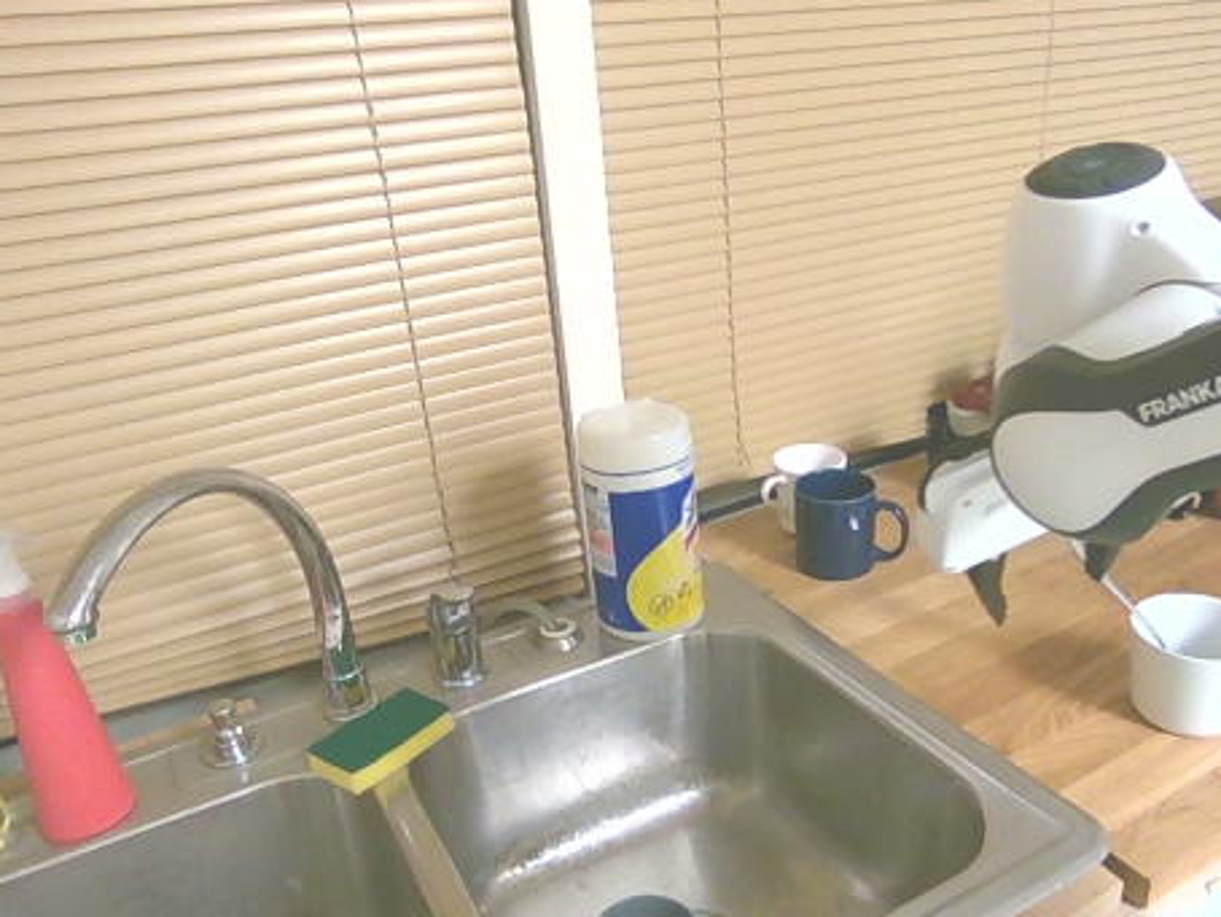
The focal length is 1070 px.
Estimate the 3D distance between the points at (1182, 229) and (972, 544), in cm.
23.6
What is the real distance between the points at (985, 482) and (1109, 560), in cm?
18.1
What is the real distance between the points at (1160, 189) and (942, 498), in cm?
21.7
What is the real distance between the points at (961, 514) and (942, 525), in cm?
1.4
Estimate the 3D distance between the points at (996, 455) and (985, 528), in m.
0.049
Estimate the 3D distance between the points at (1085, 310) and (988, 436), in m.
0.109
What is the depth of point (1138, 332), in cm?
50.4
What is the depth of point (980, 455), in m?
0.659
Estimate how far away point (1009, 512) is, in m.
0.681
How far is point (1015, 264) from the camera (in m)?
0.584
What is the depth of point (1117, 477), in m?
0.484
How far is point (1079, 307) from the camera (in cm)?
56.7
